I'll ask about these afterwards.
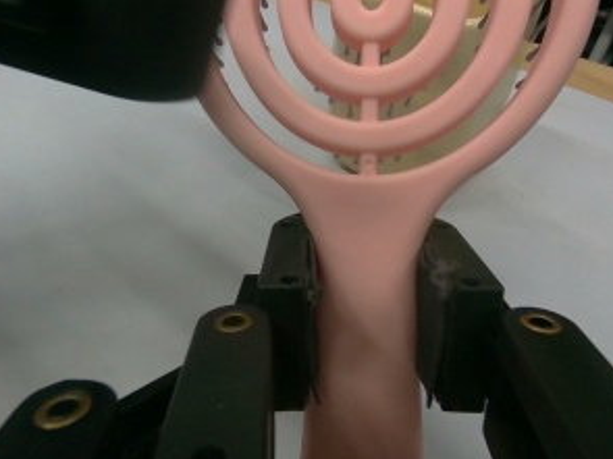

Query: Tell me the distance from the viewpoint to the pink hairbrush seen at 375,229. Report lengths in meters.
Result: 0.073 meters
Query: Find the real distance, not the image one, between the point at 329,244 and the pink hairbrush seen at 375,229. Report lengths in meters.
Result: 0.008 meters
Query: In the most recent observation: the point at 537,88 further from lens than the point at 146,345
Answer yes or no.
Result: No
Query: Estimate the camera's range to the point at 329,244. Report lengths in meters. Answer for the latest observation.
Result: 0.074 meters
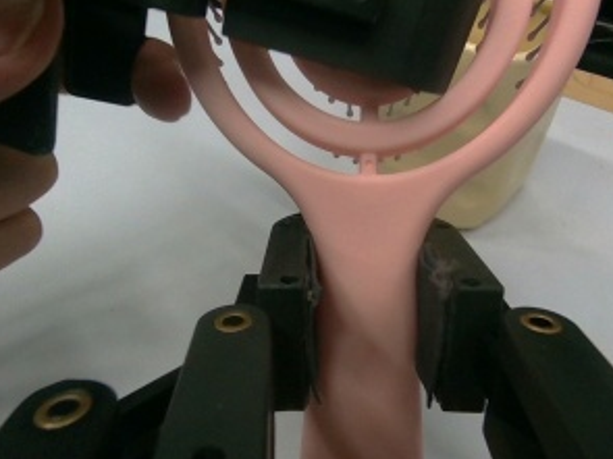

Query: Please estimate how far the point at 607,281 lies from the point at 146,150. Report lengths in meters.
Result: 0.308 meters
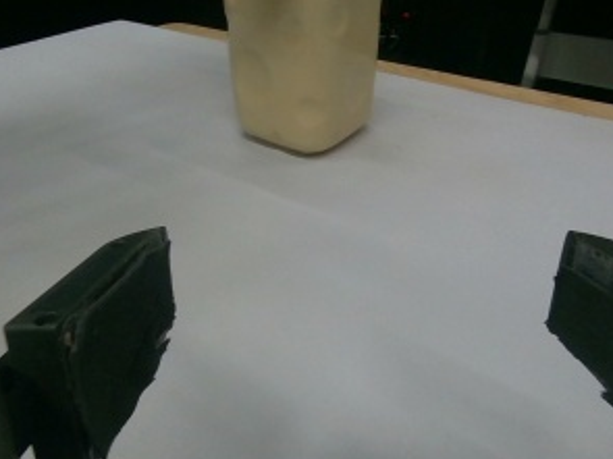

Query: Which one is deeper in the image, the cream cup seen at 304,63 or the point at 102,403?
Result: The cream cup seen at 304,63
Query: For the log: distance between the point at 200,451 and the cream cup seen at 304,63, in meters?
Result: 0.212 meters
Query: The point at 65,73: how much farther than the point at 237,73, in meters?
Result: 0.160 meters
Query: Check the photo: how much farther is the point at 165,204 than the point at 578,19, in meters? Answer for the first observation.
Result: 0.203 meters
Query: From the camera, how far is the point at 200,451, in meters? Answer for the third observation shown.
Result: 0.152 meters
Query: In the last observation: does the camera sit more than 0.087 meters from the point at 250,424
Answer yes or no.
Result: Yes
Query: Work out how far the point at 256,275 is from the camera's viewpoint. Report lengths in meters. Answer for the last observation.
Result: 0.221 meters
